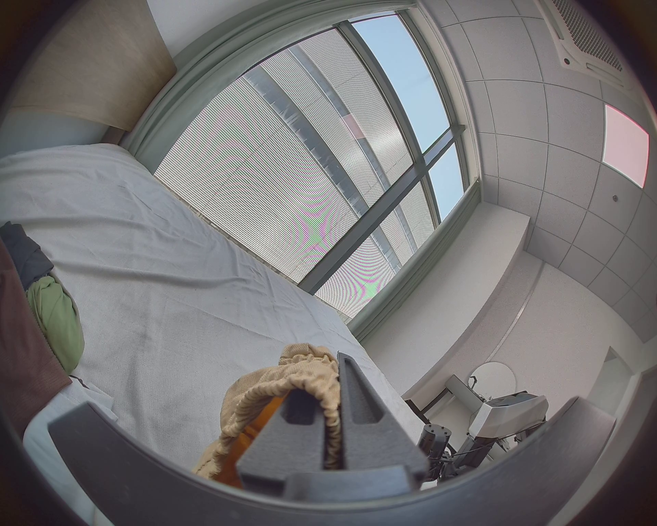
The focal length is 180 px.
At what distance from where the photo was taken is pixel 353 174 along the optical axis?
130.3 centimetres

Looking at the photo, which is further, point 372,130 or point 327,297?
point 327,297

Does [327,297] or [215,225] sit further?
[327,297]

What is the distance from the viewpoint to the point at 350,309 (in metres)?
1.85

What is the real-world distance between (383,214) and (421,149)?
3.019 ft

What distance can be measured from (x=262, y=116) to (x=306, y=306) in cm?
119.7

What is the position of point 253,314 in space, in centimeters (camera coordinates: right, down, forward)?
(-25.2, 17.4, 55.9)

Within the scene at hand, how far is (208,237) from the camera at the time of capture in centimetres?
72.4

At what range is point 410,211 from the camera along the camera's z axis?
168.5 centimetres

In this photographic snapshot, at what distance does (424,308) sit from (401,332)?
1.248 feet

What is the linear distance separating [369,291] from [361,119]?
1.61 metres

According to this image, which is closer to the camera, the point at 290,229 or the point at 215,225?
the point at 215,225

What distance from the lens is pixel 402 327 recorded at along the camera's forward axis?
1.86 meters

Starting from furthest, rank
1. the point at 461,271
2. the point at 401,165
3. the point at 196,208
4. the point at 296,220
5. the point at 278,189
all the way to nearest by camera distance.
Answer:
1. the point at 461,271
2. the point at 401,165
3. the point at 296,220
4. the point at 278,189
5. the point at 196,208

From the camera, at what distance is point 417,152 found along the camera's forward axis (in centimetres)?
142.2

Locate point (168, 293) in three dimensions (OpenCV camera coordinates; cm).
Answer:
(-36.8, 7.0, 31.8)

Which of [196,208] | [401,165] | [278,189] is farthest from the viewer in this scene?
[401,165]

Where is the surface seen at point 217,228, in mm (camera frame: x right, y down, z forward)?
(-702, -222, 1003)

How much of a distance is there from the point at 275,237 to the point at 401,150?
4.490 feet

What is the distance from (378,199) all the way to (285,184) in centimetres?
85.2

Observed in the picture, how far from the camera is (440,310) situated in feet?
5.67

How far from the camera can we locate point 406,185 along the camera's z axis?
4.753ft

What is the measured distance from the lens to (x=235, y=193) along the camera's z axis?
38.37 inches
